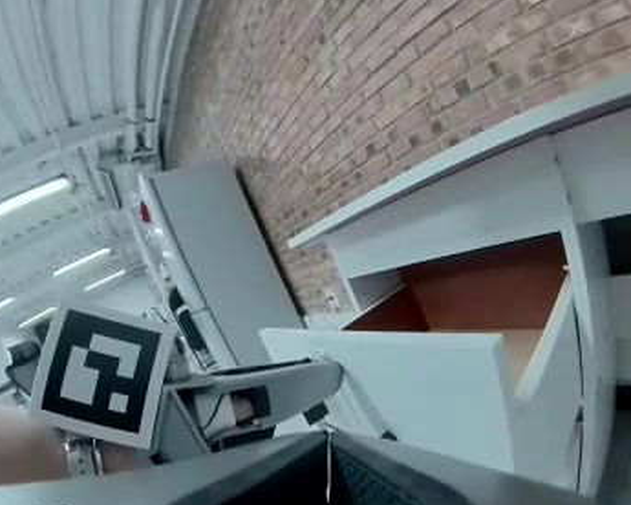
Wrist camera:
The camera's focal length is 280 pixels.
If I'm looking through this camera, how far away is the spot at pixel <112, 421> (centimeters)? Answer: Around 10.1 centimeters.
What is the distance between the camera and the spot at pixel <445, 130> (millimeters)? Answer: I'd estimate 731 millimeters.
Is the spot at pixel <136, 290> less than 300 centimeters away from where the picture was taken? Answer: no
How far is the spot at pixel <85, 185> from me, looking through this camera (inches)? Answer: It's about 128.1 inches away.
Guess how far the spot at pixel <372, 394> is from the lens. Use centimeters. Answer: Roughly 17.7 centimeters from the viewpoint.
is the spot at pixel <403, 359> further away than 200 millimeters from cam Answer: no
